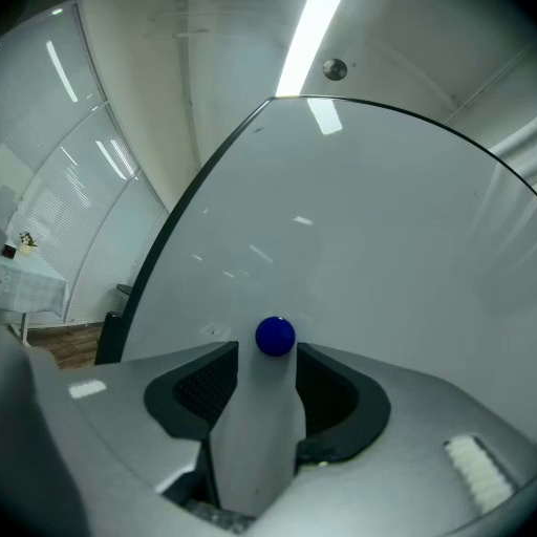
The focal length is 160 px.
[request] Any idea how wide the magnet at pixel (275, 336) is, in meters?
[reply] My estimate is 0.030 meters.
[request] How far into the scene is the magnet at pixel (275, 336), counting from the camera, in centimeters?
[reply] Maybe 11.1 centimeters.
